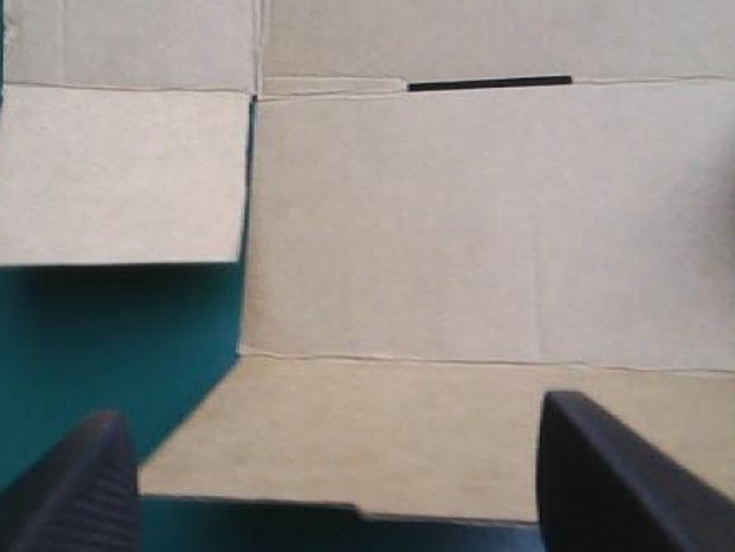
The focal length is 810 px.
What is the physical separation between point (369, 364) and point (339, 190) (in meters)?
0.068

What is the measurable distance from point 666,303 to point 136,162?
197 mm

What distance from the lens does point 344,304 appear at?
0.987ft

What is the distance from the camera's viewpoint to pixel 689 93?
0.317m

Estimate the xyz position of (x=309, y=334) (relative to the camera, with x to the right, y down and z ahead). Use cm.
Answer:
(-2.1, 2.2, 29.9)

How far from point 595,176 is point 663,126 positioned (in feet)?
0.107

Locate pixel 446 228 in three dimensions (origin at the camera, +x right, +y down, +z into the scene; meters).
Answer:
(0.030, -0.018, 0.307)

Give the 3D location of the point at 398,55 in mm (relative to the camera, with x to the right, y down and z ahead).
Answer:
(13, -88, 325)

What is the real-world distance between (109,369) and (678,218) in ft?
0.704

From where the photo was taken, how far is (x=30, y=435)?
292 mm

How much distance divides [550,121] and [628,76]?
0.035 meters

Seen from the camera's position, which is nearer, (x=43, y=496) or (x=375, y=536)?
(x=43, y=496)

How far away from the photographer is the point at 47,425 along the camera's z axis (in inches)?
11.52

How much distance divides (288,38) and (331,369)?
0.138 m

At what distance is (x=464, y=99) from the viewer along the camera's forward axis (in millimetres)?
319

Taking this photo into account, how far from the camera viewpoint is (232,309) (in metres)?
0.302

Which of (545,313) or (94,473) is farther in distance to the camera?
(545,313)

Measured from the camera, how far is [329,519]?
28.1cm

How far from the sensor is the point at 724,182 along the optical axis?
308mm

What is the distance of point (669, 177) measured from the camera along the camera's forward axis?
309 mm

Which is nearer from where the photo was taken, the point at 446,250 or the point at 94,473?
the point at 94,473
